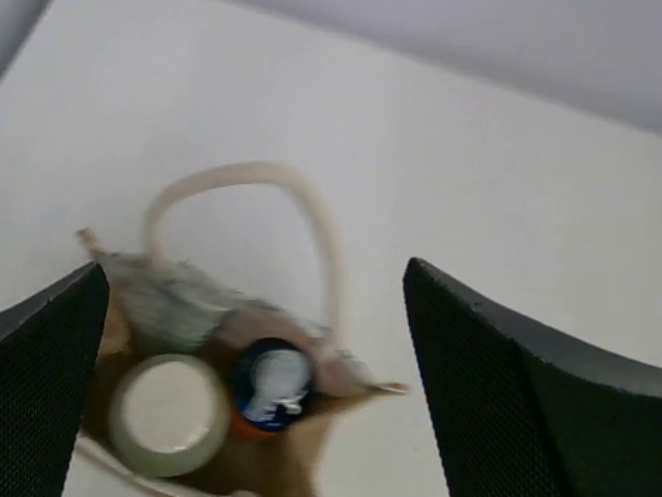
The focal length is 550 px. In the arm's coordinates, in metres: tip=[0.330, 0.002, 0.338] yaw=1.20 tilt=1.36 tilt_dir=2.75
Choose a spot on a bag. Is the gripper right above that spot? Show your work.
Bag: pixel (214, 329)
Spot straight below the gripper: (215, 385)
Error right in the picture ≈ -0.002 m
Error up in the picture ≈ 0.031 m
Picture right, in the arm's axes = (cos(yaw), sin(yaw)) = (cos(1.20), sin(1.20)) = (0.362, 0.932)
Picture up, in the arm's axes = (-sin(yaw), cos(yaw)) = (-0.932, 0.362)
Move = error right · picture right + error up · picture up = -0.002 · (0.362, 0.932) + 0.031 · (-0.932, 0.362) = (-0.030, 0.009) m
Target = tip + move = (0.330, 0.002) + (-0.030, 0.009) = (0.300, 0.011) m
Distance to move = √((-0.030)² + 0.009²) = 0.031 m
Lined up (within 0.02 m)? 0.031 ≥ 0.02, so no
